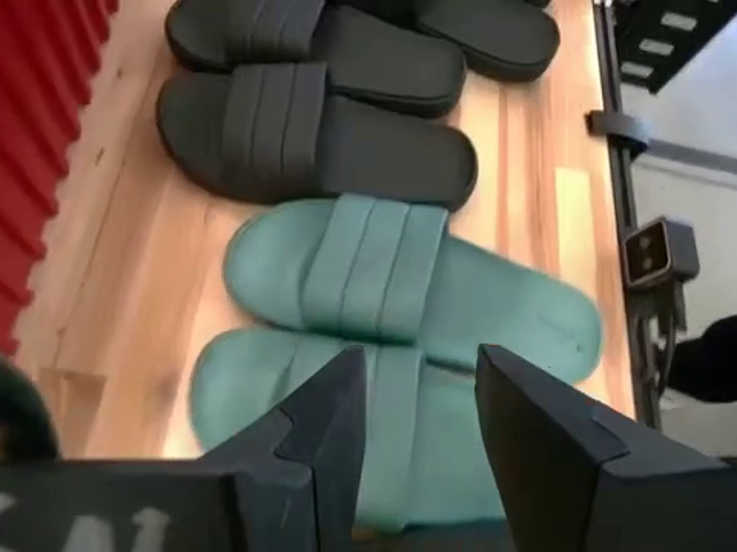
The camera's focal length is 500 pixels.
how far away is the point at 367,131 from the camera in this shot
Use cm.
38 centimeters.
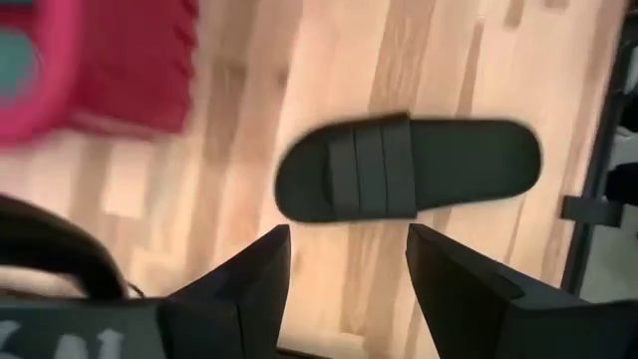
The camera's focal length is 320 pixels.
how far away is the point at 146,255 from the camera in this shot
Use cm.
35 centimeters.
